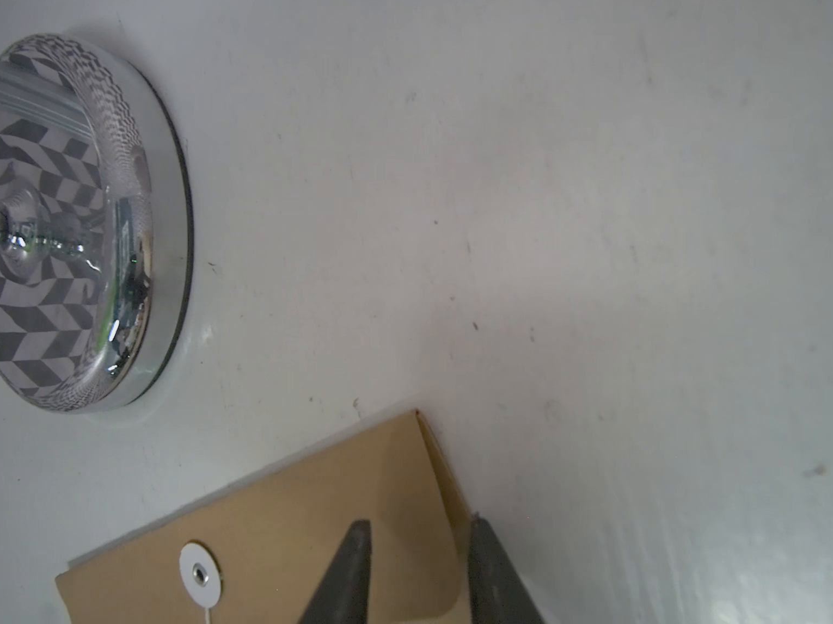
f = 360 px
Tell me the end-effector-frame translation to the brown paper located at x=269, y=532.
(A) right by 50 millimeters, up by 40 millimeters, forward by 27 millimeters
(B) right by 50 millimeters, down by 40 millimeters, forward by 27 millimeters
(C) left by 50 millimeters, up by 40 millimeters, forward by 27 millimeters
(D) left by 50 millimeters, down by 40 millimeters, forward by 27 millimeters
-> (D)
